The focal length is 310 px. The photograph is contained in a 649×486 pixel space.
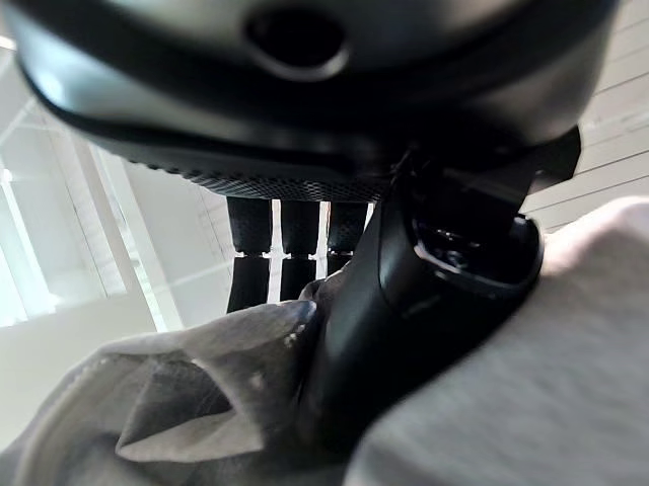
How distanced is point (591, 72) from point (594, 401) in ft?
0.181

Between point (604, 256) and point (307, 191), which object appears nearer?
point (604, 256)

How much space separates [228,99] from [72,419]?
0.095 metres

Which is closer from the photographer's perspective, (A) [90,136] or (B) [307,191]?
(A) [90,136]

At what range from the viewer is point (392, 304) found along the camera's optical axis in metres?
0.066

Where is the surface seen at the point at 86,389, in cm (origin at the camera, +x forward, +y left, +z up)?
(8.5, 7.0, -3.7)

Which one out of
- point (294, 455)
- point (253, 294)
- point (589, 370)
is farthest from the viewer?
point (253, 294)

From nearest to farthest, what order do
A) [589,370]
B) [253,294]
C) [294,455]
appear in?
[589,370], [294,455], [253,294]

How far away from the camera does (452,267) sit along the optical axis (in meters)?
0.061

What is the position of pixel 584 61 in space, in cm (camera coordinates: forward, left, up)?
(4.3, -3.5, 2.8)

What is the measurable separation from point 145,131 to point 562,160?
89mm

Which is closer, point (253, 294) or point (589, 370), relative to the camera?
point (589, 370)

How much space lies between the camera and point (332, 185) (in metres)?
0.088

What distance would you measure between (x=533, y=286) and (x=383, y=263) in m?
0.031

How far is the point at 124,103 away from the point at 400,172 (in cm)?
5.9

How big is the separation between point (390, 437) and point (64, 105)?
0.095 metres

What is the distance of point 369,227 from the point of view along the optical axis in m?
0.075

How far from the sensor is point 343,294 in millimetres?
79

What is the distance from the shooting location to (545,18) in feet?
0.119

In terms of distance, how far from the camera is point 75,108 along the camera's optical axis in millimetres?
63

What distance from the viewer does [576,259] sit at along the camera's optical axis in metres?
0.063

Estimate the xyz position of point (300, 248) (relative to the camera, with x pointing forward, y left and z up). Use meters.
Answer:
(0.164, 0.021, 0.003)

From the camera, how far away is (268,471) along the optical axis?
2.99 inches
